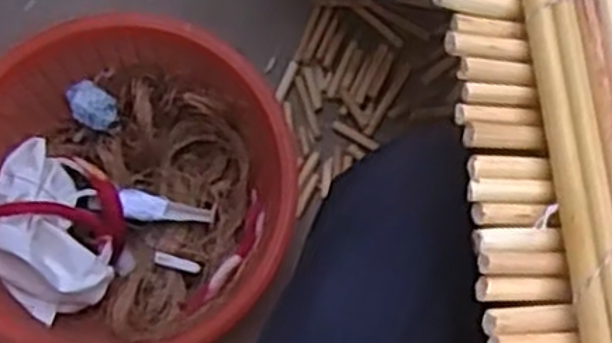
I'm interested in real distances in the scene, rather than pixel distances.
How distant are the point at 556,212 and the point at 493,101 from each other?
4.3cm

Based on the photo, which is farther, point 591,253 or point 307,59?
point 307,59

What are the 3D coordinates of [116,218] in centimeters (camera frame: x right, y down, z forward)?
(-14.8, 3.7, 73.5)

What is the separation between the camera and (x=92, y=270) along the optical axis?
0.719 meters

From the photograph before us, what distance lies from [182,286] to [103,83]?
179 millimetres

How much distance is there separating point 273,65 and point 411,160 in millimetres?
470

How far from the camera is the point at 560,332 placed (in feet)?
0.997

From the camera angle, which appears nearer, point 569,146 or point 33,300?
point 569,146

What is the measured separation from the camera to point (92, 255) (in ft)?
2.375

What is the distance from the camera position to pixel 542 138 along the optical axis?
0.320 m

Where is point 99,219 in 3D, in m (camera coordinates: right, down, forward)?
(-0.162, 0.038, 0.738)

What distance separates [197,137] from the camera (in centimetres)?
76.7

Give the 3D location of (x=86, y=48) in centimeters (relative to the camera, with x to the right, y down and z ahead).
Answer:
(-17.8, -10.0, 76.3)

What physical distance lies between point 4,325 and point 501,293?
49.3cm

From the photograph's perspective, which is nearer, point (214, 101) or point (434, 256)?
point (434, 256)

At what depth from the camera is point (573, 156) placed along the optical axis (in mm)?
313

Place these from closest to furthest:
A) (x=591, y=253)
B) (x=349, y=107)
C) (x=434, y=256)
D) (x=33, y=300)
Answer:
(x=591, y=253) → (x=434, y=256) → (x=33, y=300) → (x=349, y=107)

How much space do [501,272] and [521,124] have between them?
52 millimetres

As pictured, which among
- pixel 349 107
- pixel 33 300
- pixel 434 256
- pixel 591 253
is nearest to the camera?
pixel 591 253

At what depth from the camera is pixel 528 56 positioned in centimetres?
32.7

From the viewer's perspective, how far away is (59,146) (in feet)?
2.489

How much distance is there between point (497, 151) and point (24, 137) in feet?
1.749

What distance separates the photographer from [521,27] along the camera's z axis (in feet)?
1.084
